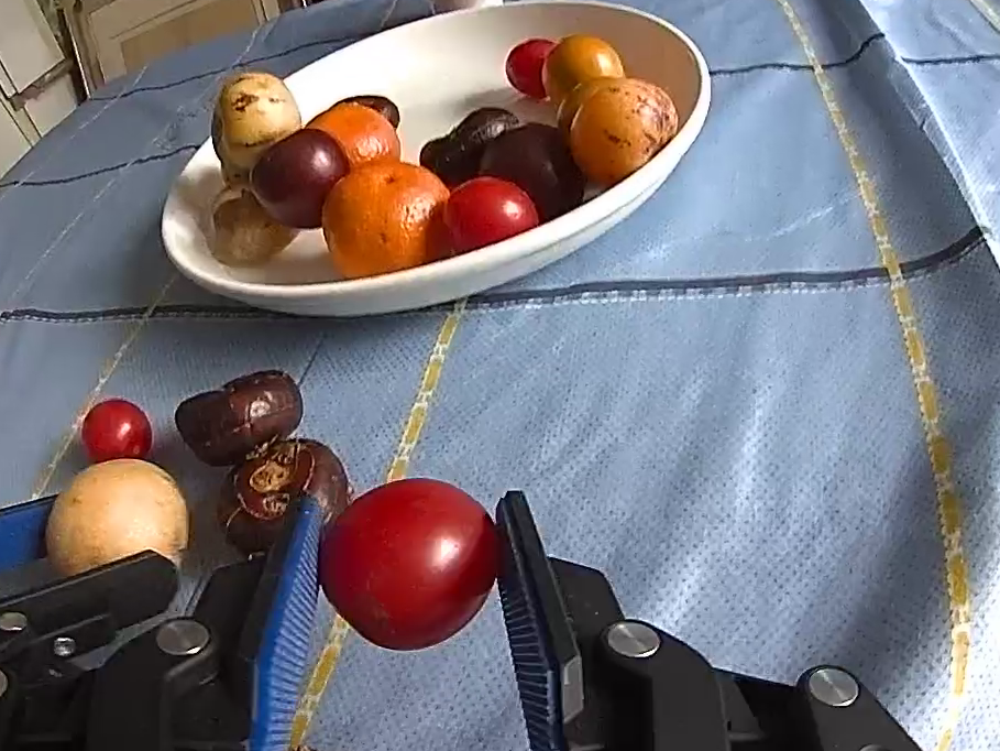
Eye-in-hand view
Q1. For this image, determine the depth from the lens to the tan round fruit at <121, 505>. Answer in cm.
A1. Close to 17.1 cm.

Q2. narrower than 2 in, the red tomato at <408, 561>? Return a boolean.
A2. True

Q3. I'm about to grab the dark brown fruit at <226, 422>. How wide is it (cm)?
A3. Around 2.2 cm across.

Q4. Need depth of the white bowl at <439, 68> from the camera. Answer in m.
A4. The camera is 0.378 m from the white bowl at <439, 68>.

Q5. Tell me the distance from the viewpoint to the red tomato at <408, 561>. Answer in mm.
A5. Around 108 mm.

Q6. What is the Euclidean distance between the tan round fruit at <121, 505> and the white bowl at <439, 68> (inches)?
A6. I get 12.1 in.

